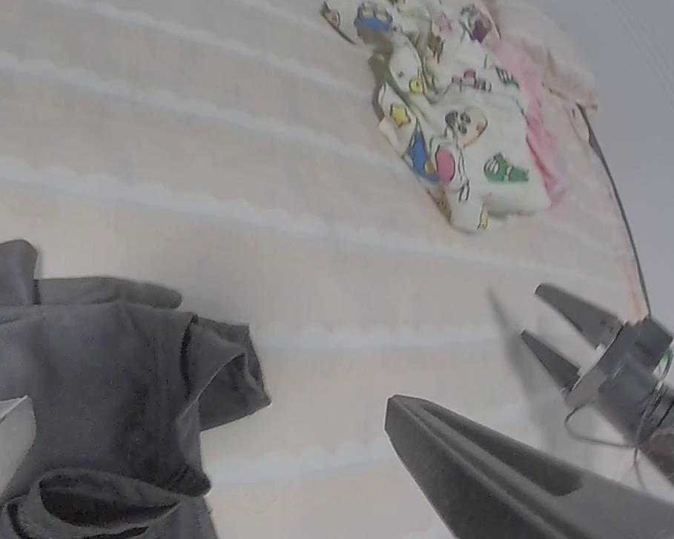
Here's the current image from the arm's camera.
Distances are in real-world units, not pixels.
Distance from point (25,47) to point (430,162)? Somewhere around 35.0 cm.
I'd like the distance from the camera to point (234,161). I'd estimate 25.1 cm.
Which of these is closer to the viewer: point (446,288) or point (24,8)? Point (24,8), it seems.
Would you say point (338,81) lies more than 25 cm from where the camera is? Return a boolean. True
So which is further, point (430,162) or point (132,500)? Point (430,162), I'd say.
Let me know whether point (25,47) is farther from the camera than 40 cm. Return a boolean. False
